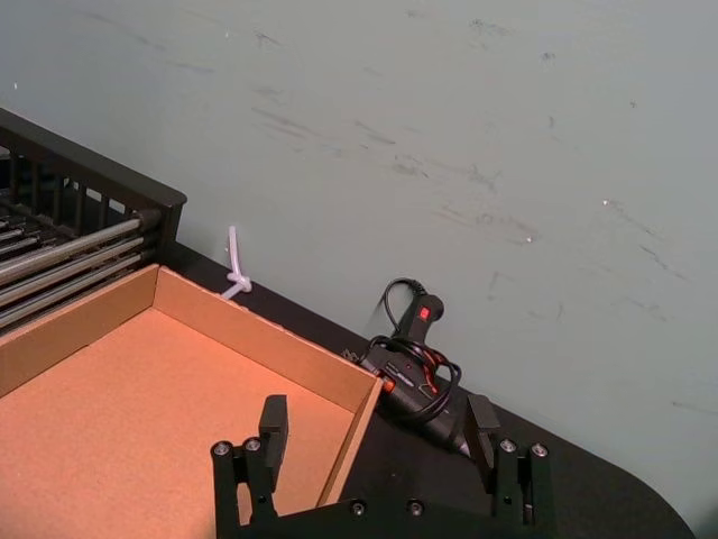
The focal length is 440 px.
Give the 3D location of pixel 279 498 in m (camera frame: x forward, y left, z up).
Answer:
(0.258, 0.048, -0.130)

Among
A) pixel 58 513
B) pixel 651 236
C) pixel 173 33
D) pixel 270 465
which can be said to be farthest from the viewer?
pixel 173 33

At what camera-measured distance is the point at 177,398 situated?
293mm

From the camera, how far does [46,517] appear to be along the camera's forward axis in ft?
0.682

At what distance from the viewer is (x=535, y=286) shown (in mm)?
380

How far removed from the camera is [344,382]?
33.1 cm

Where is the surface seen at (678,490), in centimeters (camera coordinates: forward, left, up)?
(41.3, -29.8, -20.2)

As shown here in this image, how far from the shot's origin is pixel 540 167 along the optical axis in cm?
34.7

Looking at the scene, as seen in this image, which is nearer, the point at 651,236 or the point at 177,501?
the point at 177,501

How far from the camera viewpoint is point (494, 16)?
12.67 inches

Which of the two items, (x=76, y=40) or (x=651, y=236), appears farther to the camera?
(x=76, y=40)

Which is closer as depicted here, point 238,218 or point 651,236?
point 651,236

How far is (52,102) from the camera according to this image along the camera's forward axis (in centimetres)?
46.6

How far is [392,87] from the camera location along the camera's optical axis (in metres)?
0.356

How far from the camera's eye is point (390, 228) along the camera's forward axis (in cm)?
39.6

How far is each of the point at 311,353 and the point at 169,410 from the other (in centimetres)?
10.3

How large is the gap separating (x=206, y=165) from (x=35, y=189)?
0.467ft

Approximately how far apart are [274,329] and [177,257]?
170 millimetres

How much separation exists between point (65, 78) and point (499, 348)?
511mm

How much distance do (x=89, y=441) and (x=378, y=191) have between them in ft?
0.907

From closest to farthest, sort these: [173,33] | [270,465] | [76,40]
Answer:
[270,465] < [173,33] < [76,40]

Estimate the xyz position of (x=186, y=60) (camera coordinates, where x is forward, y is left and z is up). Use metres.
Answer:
(0.401, 0.160, 0.198)

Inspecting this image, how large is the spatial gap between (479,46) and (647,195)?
172 millimetres
